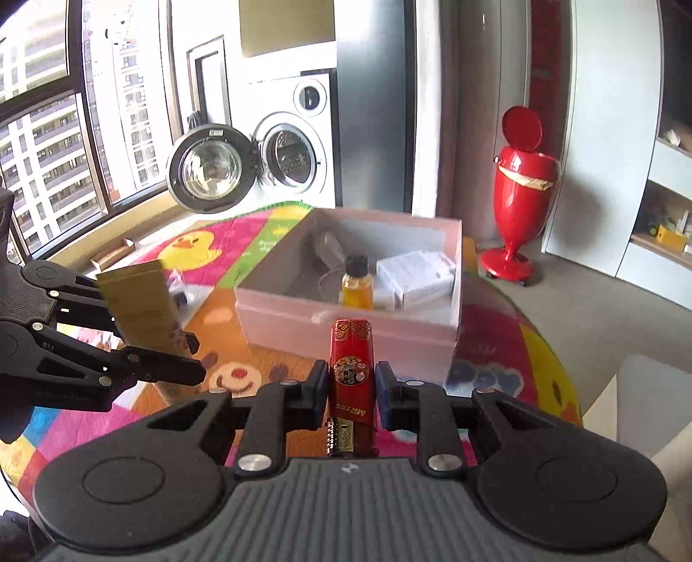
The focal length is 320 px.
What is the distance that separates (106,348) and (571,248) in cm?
181.8

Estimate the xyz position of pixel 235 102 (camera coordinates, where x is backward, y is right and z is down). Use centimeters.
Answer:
(-155.8, -67.3, -110.2)

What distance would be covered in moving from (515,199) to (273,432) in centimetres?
122.8

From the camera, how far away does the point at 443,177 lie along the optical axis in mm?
1237

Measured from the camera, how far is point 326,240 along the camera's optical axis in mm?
404

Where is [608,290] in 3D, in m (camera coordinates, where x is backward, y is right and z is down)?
(-1.220, 1.269, -0.008)

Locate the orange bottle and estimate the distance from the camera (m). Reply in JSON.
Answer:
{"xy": [357, 285], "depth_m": 0.300}

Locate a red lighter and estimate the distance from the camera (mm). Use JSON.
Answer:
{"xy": [351, 359], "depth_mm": 128}

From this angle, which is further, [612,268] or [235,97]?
[235,97]

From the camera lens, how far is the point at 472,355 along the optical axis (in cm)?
30.2

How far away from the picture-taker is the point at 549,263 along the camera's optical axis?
55.30 inches

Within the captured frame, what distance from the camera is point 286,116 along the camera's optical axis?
137.1 centimetres

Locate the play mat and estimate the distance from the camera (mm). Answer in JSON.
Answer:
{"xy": [277, 225], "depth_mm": 545}

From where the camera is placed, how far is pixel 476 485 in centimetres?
4.8

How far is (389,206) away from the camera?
1.39 m

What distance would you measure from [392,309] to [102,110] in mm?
2387

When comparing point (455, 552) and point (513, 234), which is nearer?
point (455, 552)

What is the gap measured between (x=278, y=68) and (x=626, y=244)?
1.94 meters

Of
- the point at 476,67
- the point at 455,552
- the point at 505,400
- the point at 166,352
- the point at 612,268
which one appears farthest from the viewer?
the point at 612,268

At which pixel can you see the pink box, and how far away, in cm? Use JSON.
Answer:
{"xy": [288, 326], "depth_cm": 28.7}

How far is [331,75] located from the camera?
1.14 meters
